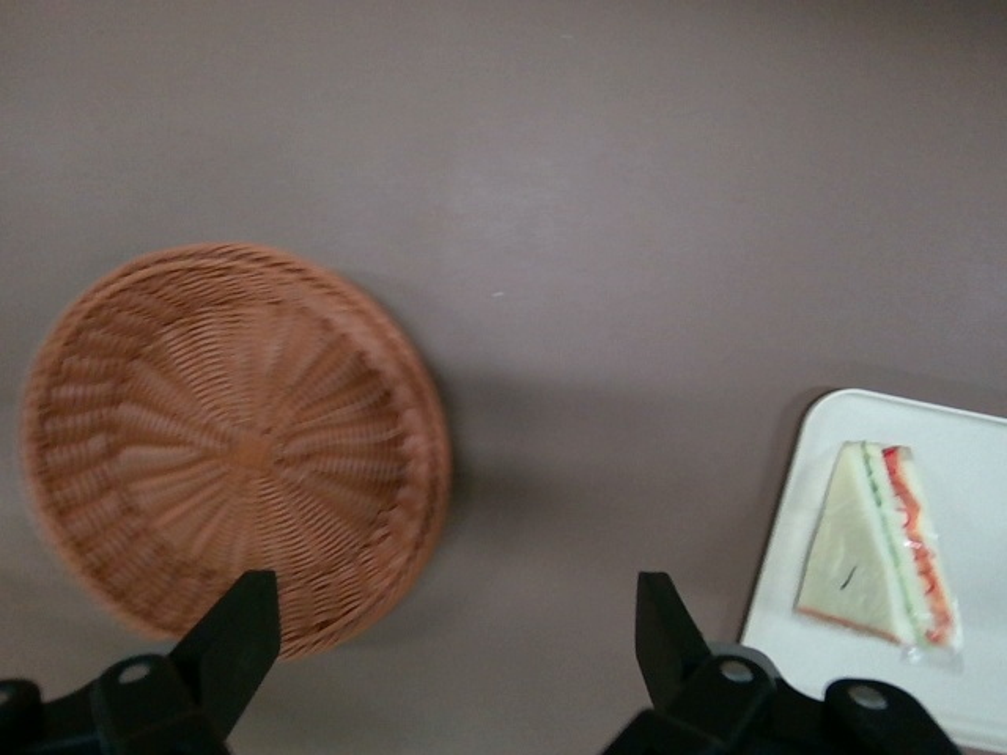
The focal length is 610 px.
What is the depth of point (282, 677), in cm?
49.6
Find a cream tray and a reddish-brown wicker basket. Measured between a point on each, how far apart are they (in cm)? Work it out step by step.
Cream tray: at (976, 471), depth ≈ 46.4 cm
Reddish-brown wicker basket: at (238, 441), depth ≈ 45.6 cm
Difference across the image ≈ 56.1 cm
Depth difference = 46.4 - 45.6 = 0.8 cm
Straight-line distance = sqrt(difference across the image^2 + depth difference^2) = sqrt(56.1^2 + 0.8^2) = 56.1 cm
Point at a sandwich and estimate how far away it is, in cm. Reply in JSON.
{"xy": [880, 543], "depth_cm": 47.1}
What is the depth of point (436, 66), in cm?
42.4
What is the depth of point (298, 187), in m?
0.436
